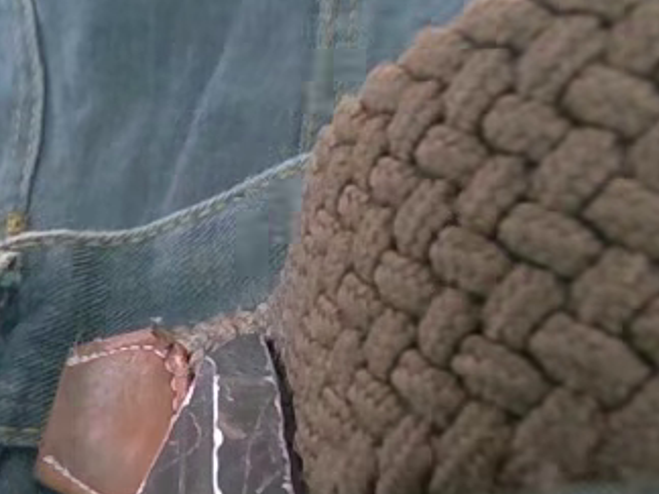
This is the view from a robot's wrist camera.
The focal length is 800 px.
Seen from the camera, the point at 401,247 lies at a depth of 6.4 centimeters.
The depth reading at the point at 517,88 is 6.2 centimeters.
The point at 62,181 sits 20.0 centimeters from the camera.
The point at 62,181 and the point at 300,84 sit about 6.6 centimeters from each other.
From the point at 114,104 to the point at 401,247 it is 15.9 centimeters.
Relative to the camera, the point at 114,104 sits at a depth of 20.6 centimeters.
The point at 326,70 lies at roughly 18.8 centimeters from the camera.
